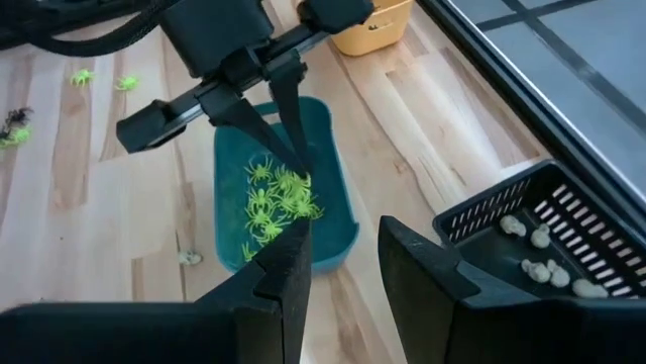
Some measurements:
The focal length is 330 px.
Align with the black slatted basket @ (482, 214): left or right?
Right
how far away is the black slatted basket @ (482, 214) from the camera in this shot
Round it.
About 26 cm
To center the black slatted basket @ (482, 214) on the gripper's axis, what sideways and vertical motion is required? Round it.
Right: 12 cm and down: 6 cm
